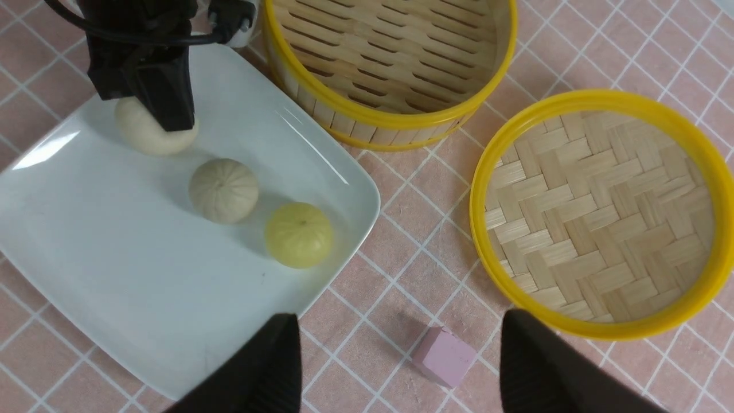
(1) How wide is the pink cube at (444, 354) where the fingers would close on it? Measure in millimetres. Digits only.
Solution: 43
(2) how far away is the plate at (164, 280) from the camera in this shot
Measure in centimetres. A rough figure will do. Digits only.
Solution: 42
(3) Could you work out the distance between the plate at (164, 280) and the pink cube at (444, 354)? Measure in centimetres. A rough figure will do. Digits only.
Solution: 23
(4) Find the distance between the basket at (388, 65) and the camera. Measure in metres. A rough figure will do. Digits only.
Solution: 0.48
